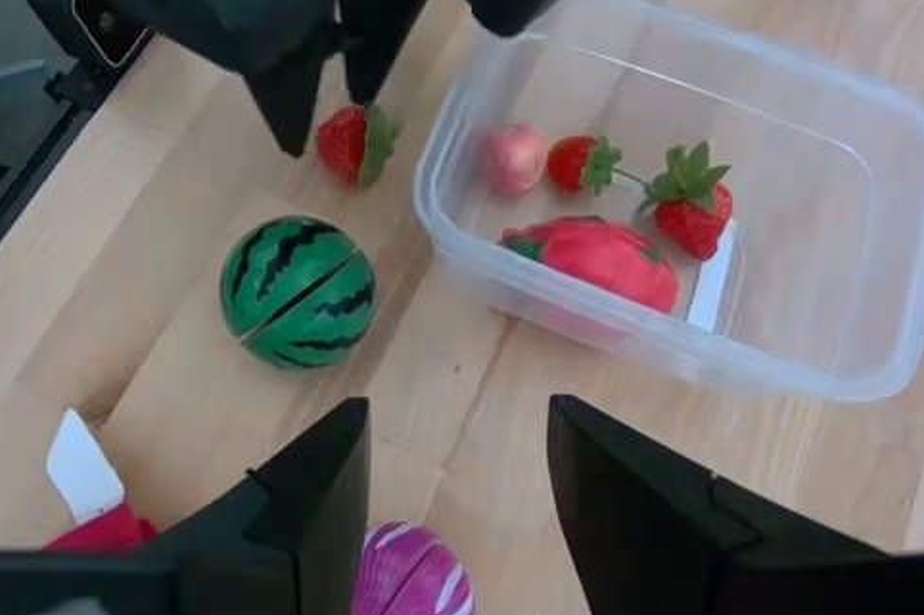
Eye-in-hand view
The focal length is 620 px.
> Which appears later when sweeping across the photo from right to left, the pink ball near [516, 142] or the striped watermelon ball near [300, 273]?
The striped watermelon ball
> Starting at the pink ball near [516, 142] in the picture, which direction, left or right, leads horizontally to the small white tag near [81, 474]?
Left
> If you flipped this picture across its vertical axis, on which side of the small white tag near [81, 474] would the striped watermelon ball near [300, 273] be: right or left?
Left
